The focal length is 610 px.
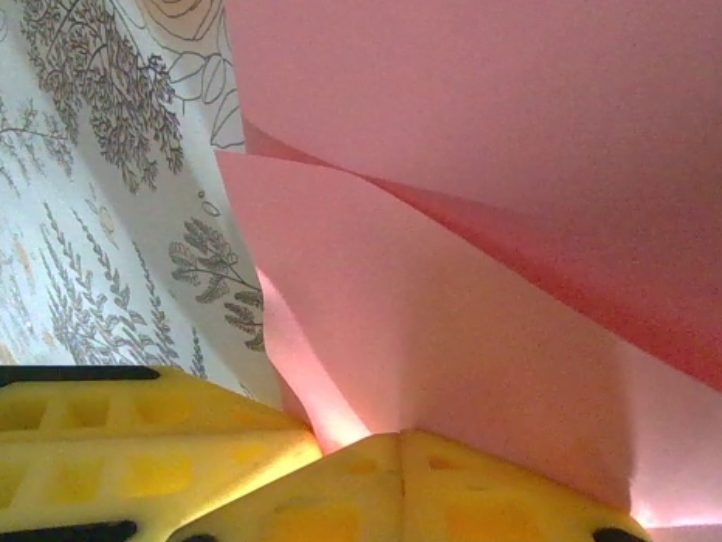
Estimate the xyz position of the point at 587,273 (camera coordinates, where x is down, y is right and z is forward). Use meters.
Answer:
(0.000, 0.023, 0.059)

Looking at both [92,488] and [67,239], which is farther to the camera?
[67,239]

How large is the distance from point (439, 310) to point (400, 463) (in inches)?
0.81

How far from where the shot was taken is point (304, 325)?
104 mm

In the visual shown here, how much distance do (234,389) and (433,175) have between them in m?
0.09

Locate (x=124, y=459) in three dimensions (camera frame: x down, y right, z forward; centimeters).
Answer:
(3.0, -3.8, 10.1)

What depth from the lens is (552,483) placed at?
73 millimetres

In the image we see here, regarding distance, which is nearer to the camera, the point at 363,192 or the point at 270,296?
the point at 363,192

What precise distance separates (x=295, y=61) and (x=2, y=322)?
0.37m

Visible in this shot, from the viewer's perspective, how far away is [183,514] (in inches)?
3.60

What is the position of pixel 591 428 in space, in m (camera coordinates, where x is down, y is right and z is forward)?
(0.017, 0.025, 0.066)

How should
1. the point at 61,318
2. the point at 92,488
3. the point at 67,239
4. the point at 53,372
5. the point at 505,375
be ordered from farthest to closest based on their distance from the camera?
the point at 61,318 > the point at 67,239 > the point at 53,372 > the point at 92,488 > the point at 505,375

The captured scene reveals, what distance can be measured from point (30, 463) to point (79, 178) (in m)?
0.09

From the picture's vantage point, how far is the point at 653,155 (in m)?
0.05

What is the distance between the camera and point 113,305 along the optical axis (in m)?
0.19

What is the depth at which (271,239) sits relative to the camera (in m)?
0.10

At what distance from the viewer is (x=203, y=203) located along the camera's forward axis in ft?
0.38

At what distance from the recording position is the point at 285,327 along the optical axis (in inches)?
4.26

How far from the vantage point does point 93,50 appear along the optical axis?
129 millimetres

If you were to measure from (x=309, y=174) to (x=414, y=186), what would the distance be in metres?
0.02

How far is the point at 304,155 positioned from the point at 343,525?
0.160 feet

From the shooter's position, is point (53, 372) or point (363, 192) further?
point (53, 372)

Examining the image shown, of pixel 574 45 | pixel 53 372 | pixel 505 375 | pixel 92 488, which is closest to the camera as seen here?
pixel 574 45
